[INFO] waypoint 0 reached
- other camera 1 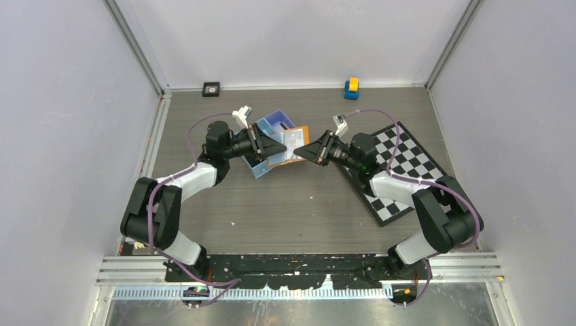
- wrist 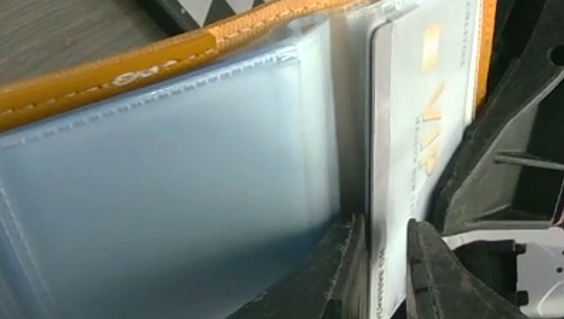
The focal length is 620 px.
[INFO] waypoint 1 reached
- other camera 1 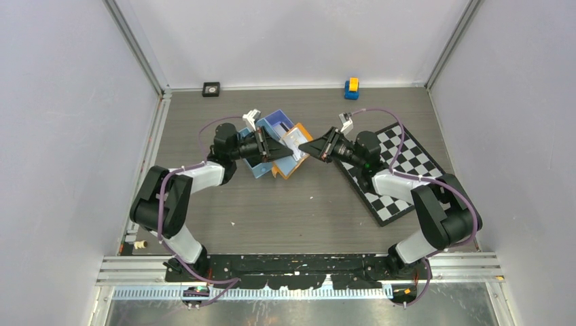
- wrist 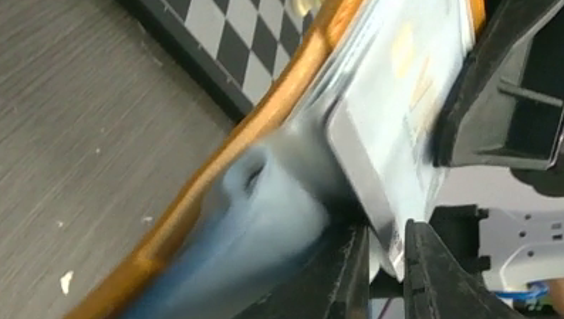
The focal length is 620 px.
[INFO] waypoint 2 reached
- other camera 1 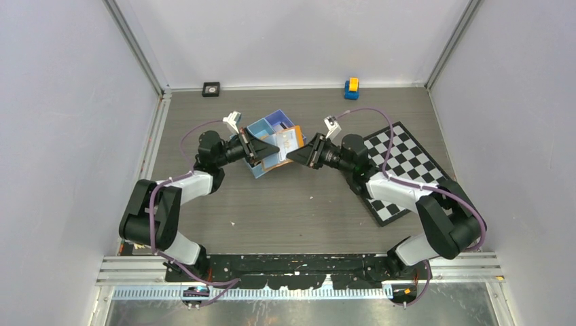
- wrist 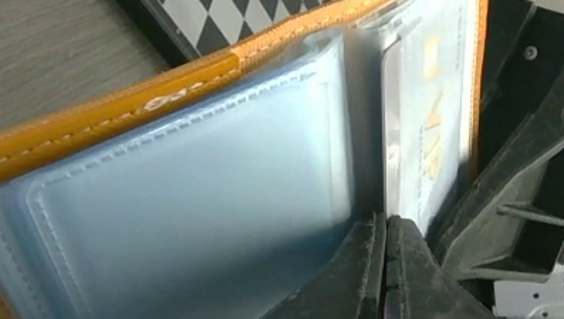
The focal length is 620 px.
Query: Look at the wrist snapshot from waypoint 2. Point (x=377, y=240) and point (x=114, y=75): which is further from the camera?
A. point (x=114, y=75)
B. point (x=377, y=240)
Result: A
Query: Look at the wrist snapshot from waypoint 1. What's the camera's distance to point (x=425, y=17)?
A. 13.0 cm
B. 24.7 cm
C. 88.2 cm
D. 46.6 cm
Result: A
